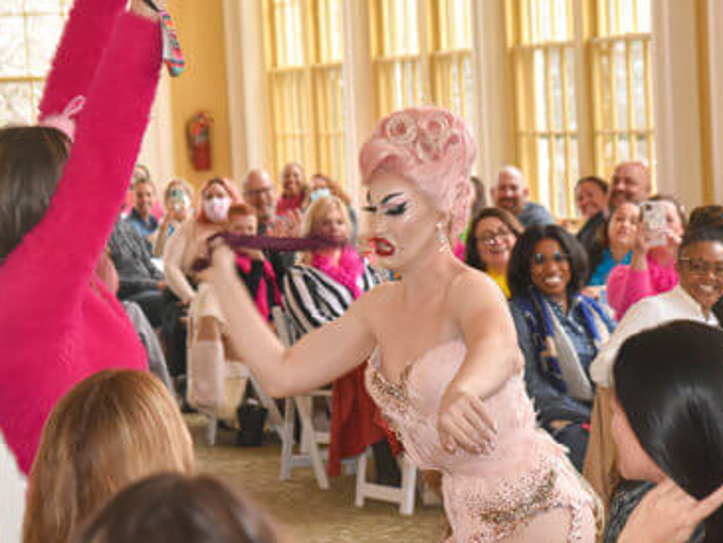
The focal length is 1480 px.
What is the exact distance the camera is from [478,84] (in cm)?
1137

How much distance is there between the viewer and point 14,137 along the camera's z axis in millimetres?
2021

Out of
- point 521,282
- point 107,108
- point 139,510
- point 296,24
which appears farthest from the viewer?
point 296,24

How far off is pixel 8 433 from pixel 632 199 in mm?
6407

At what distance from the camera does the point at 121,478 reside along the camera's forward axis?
1.83 m

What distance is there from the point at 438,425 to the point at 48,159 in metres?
0.77

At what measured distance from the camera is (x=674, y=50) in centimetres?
903

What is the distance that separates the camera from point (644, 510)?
221cm

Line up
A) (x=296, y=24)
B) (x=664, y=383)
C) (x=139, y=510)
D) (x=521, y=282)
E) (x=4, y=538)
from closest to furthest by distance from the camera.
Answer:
(x=139, y=510) → (x=664, y=383) → (x=4, y=538) → (x=521, y=282) → (x=296, y=24)

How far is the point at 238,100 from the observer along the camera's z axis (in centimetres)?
1549

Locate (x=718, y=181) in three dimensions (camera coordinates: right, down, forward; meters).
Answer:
(2.15, -0.54, 8.89)

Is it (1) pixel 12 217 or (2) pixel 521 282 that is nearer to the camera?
(1) pixel 12 217

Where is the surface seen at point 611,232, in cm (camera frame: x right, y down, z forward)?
(124, -19, 736)

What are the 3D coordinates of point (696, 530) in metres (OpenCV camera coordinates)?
(0.50, 0.38, 2.19)

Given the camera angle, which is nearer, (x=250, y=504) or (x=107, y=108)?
(x=250, y=504)

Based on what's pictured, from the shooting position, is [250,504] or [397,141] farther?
[397,141]

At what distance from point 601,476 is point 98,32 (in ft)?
9.15

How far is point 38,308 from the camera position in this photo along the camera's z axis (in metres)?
1.98

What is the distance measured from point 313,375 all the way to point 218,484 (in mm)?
1604

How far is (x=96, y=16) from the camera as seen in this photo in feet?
7.44

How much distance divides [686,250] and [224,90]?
11.4 meters

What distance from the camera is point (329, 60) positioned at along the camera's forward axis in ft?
46.9

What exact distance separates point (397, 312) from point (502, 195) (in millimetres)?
6749
